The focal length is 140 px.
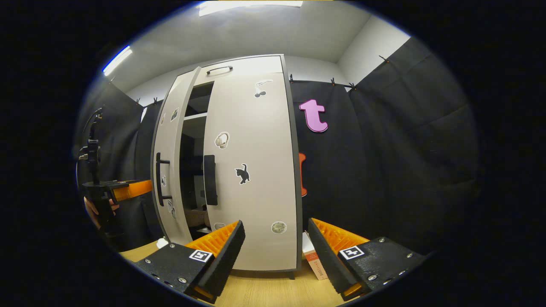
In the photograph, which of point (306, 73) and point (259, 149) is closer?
point (259, 149)

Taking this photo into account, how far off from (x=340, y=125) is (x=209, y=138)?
2.677ft

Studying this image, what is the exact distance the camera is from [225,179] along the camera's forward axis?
1.159 feet

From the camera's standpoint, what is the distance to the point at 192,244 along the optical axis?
7.6 cm

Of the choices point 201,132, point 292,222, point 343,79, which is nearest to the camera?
point 292,222

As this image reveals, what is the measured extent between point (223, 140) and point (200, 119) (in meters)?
0.20

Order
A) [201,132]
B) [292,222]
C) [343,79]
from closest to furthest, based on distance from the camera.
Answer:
[292,222] < [201,132] < [343,79]

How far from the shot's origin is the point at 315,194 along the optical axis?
29.97 inches

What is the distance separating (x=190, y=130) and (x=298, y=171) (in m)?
0.56

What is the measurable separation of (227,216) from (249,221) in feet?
0.21

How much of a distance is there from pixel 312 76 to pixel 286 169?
5.561 feet

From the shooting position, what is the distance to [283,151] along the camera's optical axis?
0.37 m

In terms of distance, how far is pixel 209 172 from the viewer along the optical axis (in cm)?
32.2

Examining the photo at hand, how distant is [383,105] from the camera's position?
60.7cm

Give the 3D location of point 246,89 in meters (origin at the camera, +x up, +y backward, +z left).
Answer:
(0.258, -0.403, 0.091)

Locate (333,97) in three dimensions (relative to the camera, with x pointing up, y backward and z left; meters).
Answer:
(0.531, -0.896, -0.465)

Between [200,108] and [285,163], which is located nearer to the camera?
[285,163]

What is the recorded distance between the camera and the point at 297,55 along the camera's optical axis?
5.008 ft

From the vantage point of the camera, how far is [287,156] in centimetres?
36.4

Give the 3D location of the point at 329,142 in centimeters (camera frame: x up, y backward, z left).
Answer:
(10.7, -82.0, -36.2)

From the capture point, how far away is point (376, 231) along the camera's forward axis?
0.54 metres

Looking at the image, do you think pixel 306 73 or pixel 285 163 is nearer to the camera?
pixel 285 163

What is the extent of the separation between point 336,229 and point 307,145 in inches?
29.83
